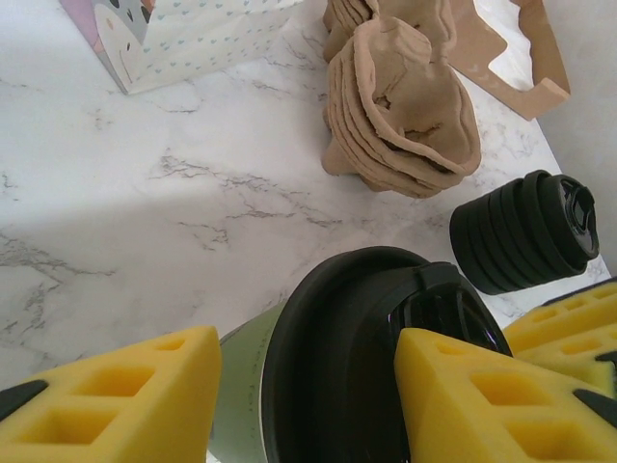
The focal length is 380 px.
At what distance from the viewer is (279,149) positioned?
257mm

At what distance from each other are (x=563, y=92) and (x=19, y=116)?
573 millimetres

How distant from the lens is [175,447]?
0.07 metres

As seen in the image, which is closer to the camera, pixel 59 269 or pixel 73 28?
pixel 59 269

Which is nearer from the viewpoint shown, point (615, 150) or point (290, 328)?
point (290, 328)

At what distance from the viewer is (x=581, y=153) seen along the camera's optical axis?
573 millimetres

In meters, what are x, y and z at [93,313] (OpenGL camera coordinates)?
(-0.095, -0.037, -0.167)

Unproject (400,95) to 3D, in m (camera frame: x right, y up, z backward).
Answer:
(0.070, 0.100, -0.281)

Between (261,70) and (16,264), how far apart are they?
196mm

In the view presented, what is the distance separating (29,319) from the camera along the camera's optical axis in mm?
153

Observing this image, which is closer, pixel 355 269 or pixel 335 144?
pixel 355 269

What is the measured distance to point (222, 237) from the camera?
0.21 meters

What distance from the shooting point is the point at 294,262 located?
0.23 metres

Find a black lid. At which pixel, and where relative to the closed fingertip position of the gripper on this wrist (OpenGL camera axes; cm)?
[337,367], offset (0.6, -0.2, 0.8)

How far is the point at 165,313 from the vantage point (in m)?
0.18

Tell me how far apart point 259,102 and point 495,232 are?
8.20 inches

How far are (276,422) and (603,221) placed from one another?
26.19 inches

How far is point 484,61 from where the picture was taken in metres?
0.44
